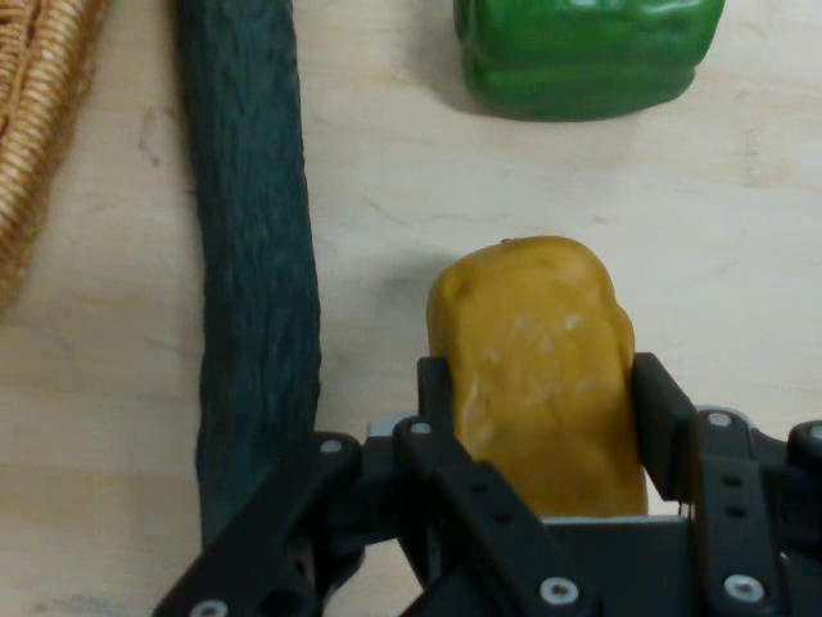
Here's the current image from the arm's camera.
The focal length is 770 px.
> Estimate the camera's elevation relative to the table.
Approx. 26.0 centimeters
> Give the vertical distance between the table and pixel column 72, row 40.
Approx. 7.4 centimeters
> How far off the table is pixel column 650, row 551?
Approx. 14.8 centimeters
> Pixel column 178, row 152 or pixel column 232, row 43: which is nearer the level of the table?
Pixel column 178, row 152
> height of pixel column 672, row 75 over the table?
Approx. 3.6 centimeters
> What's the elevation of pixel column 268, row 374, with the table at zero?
Approx. 3.5 centimeters
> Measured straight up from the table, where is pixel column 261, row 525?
Approx. 13.7 centimeters
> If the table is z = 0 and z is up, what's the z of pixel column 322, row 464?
Approx. 12.1 centimeters
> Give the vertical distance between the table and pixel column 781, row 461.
Approx. 12.1 centimeters
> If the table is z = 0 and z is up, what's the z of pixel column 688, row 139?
Approx. 0.0 centimeters
